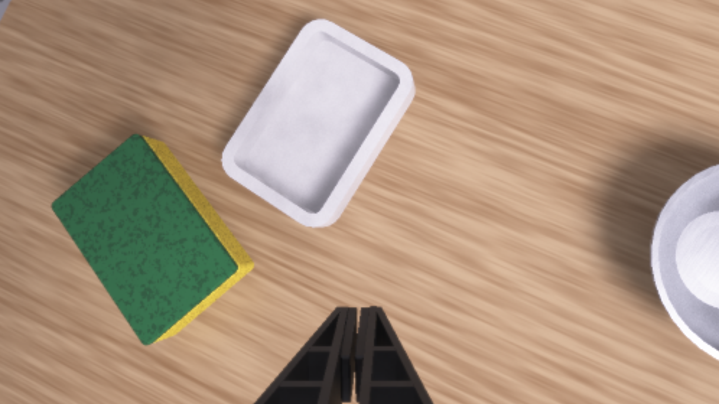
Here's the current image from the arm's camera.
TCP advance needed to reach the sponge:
5.9 in.
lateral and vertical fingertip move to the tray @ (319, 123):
Left: 1.3 in and up: 1.1 in.
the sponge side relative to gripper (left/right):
Left.
